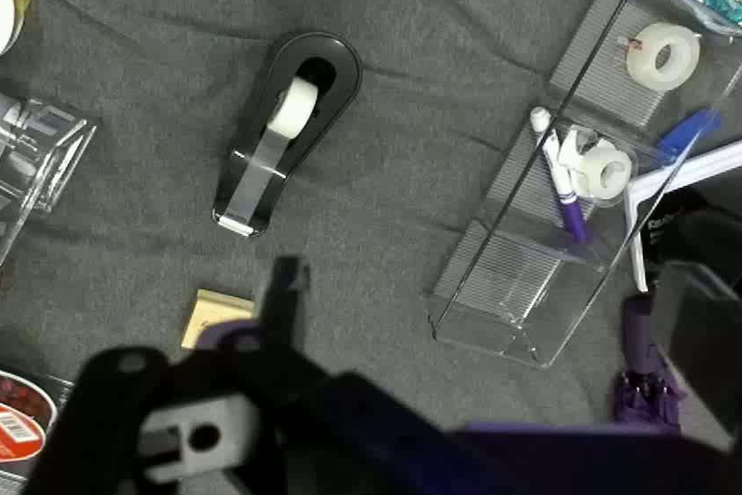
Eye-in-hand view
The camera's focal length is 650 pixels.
The true width of the black tape dispenser at (305, 90) is 5.7 cm.
The maximum extent of the black tape dispenser at (305, 90) is roughly 16.1 cm.
Of the marker at (541, 117) and the black tape dispenser at (305, 90), the more remote from the camera is the marker.
